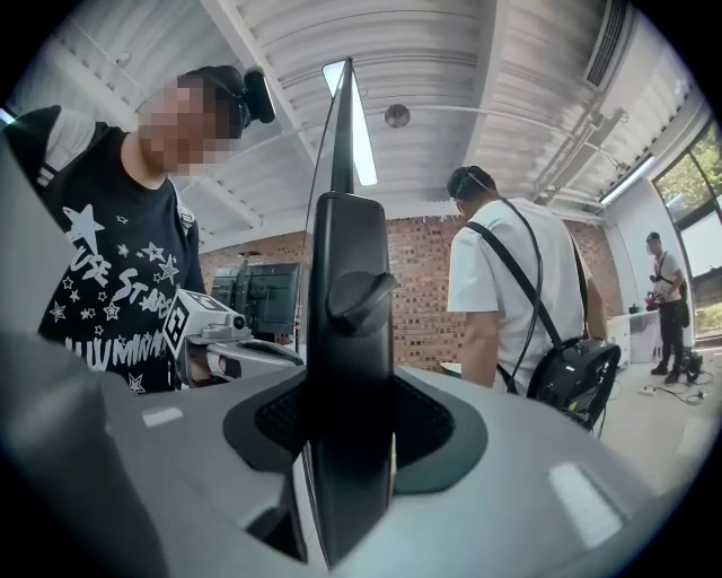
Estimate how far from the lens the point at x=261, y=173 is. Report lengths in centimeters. I'd say 162 cm.
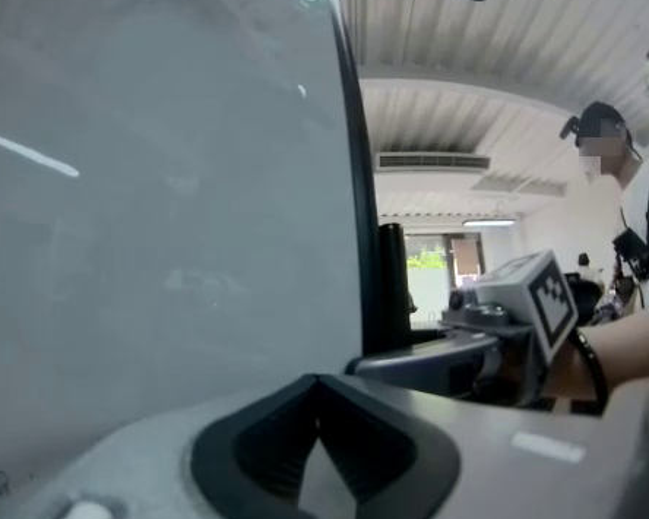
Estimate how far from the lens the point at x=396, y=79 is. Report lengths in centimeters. I'd say 128 cm.
